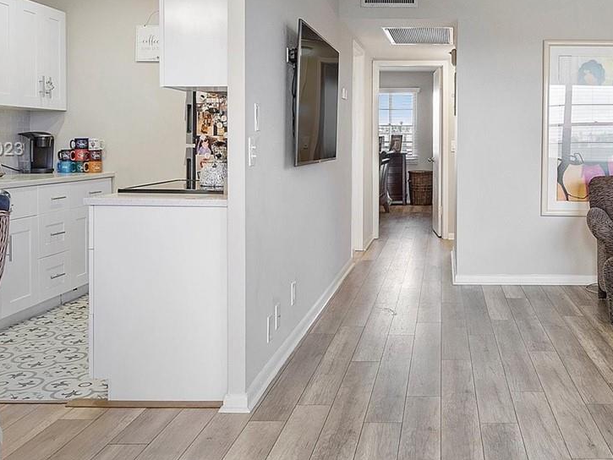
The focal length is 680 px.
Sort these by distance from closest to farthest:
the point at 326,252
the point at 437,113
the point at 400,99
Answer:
the point at 326,252, the point at 437,113, the point at 400,99

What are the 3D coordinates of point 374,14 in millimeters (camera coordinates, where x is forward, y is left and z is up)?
(5574, -583, 1827)

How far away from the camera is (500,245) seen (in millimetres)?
5628

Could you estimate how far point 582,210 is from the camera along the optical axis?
17.7ft

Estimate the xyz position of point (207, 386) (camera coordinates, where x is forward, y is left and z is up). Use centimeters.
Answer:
(333, 42, -70)

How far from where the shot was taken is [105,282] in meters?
3.35

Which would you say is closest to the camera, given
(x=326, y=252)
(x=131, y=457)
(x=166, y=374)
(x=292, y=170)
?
(x=131, y=457)

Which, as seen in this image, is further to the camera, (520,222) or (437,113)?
(437,113)

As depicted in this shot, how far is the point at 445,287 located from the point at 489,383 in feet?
7.56

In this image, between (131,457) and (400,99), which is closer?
(131,457)

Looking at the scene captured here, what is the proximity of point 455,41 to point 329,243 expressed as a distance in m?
2.09

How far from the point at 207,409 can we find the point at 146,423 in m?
0.26

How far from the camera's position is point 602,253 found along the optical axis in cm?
474

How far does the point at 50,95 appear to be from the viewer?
5.69 meters

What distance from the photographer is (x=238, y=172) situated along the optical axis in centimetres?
310

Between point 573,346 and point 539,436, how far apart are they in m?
1.32

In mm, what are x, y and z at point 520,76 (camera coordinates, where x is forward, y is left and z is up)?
(5391, -1799, 1288)

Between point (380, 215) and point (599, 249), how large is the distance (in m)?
6.36

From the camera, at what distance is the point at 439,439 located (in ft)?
9.16

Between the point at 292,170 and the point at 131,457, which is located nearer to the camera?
the point at 131,457

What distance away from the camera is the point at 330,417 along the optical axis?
10.1 feet

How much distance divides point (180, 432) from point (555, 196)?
145 inches

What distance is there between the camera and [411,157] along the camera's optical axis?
12110mm
